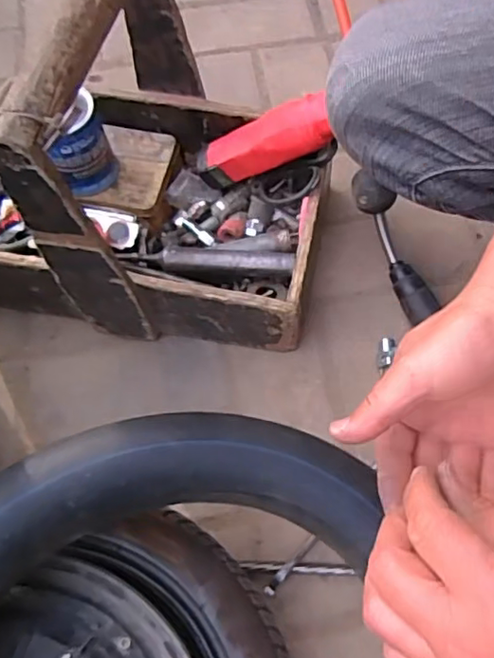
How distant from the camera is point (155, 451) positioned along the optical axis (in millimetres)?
372

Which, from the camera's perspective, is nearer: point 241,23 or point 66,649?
point 66,649

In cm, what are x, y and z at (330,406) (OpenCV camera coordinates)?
(8.4, 7.6, 56.8)

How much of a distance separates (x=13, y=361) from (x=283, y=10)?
0.591 m

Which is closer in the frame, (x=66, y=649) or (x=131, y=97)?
(x=66, y=649)

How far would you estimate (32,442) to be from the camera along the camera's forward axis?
0.584m

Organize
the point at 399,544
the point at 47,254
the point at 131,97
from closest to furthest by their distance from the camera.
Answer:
the point at 399,544 → the point at 47,254 → the point at 131,97

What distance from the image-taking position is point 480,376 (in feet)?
0.909

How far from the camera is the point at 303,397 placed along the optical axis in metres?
0.574

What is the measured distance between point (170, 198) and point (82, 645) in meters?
0.430

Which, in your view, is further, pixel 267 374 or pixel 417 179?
pixel 267 374

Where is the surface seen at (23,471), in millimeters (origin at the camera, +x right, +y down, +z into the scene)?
(-131, 85, 366)

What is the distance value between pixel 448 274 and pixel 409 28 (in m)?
0.292

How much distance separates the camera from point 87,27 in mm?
415

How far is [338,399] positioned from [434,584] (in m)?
0.343

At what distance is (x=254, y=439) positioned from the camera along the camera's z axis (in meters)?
0.386

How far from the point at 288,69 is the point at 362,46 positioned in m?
0.386

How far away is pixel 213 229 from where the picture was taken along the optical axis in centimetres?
63.8

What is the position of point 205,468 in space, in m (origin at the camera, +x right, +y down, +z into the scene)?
(-0.025, 0.089, 0.376)

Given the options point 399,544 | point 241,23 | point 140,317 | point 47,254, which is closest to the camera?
point 399,544

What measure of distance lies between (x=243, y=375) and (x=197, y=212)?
187 mm

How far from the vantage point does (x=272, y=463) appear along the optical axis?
380 mm

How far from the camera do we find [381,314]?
1.969 ft
